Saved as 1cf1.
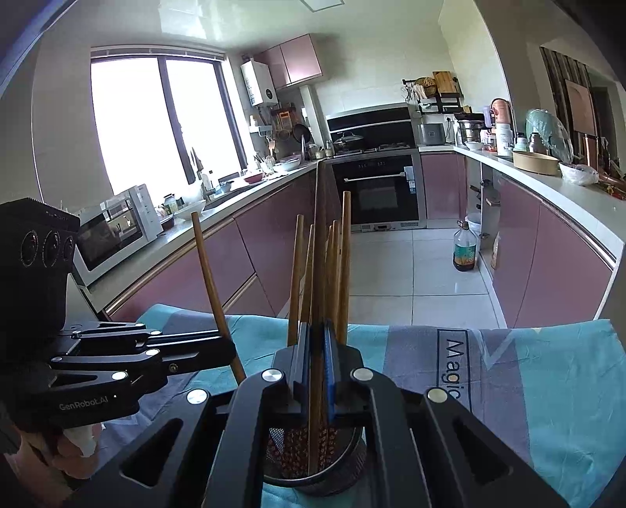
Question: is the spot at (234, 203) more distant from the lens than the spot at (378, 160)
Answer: no

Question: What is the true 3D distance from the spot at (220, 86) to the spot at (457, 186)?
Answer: 7.8 feet

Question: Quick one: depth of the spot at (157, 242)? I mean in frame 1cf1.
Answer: 2.6 feet

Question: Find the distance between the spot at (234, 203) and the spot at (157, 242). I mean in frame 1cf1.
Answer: 1.3 feet

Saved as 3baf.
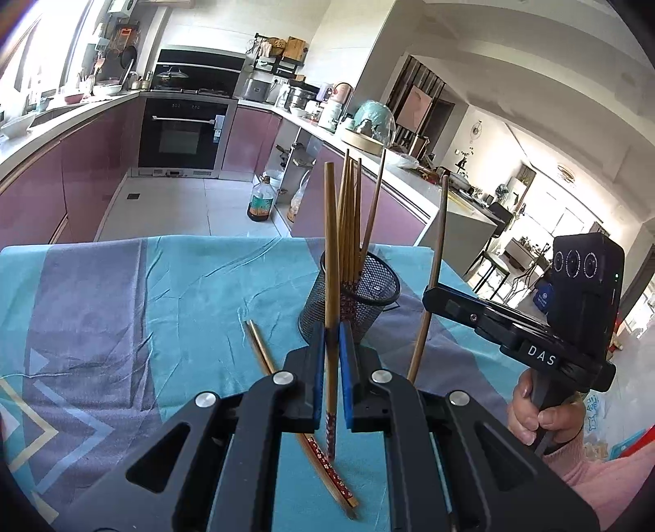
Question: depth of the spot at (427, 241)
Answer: 2.6 feet

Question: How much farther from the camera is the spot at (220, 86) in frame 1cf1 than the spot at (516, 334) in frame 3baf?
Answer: 5.1 feet

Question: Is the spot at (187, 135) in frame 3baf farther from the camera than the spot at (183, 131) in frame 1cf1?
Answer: yes

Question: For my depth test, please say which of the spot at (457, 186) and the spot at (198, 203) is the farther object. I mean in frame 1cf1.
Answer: the spot at (457, 186)

